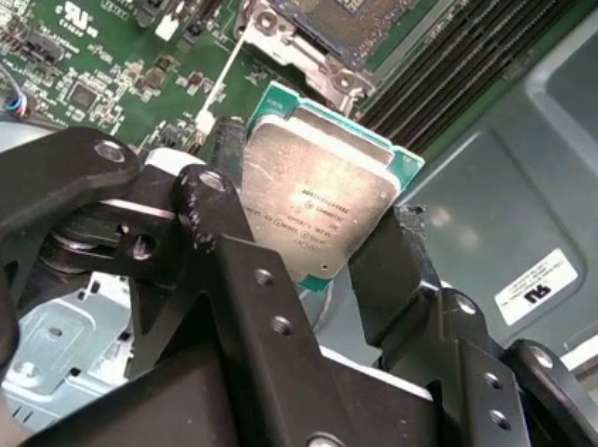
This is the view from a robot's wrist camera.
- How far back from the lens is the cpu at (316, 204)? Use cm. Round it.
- Around 15 centimeters.
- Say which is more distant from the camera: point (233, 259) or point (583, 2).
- Point (583, 2).
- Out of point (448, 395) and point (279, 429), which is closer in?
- Point (279, 429).
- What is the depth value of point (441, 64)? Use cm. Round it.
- Around 27 centimeters.
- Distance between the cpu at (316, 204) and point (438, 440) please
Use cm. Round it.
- Around 7 centimeters.
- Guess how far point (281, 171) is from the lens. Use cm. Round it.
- Around 14 centimeters.
